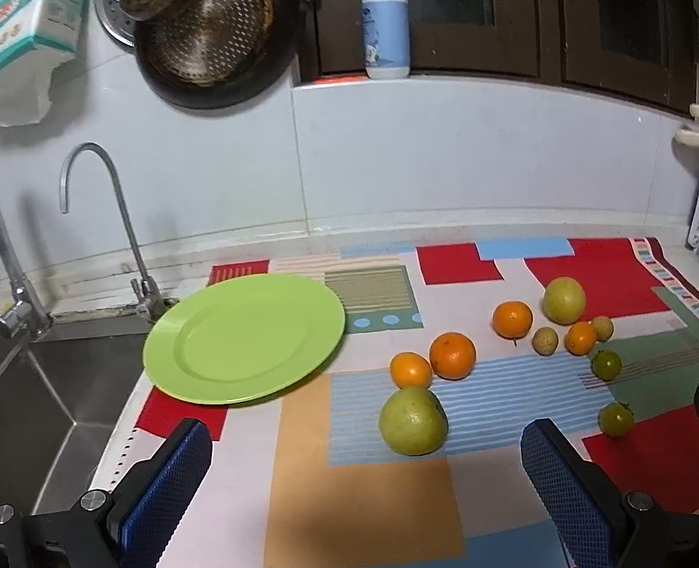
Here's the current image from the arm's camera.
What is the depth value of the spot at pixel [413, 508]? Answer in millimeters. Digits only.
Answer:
212
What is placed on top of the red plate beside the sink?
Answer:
The plate beside the sink is green rather than red, and it is empty.
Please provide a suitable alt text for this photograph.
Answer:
A robotic gripper faces a kitchen counter with a plate and assorted round fruits on a colourful patchwork cloth beside a sink.
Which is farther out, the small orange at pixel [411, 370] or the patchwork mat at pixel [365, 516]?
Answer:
small orange
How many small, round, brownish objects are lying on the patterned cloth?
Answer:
Two brownish objects.
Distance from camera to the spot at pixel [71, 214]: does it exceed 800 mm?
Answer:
no
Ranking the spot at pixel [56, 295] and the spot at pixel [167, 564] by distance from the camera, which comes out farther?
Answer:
spot at pixel [56, 295]
